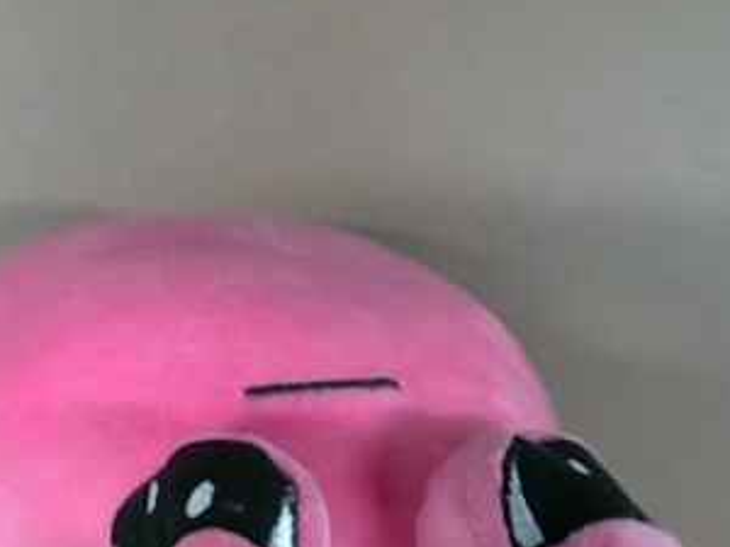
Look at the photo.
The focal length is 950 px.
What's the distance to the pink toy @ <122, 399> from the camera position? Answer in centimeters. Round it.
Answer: The distance between the lens and the pink toy @ <122, 399> is 21 cm.
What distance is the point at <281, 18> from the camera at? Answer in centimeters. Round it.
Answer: The range from the camera to the point at <281, 18> is 33 cm.
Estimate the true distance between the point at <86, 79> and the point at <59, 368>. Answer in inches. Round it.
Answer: Going straight from the point at <86, 79> to the point at <59, 368> covers 5 in.
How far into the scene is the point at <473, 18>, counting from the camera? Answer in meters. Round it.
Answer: The camera is separated from the point at <473, 18> by 0.35 m.
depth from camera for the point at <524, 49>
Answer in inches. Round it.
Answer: The distance between the lens and the point at <524, 49> is 14 in.
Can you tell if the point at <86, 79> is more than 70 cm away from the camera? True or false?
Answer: false
